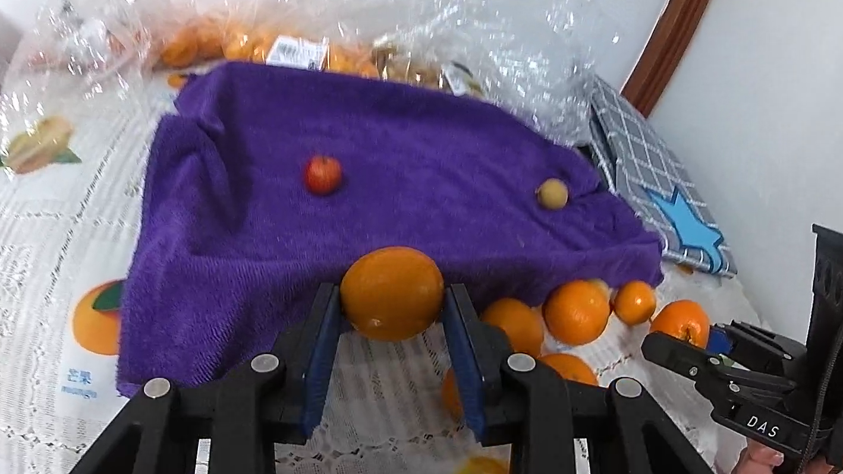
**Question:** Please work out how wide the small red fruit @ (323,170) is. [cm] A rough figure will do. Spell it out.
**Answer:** Two centimetres.

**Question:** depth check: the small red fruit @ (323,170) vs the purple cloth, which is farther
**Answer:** The small red fruit.

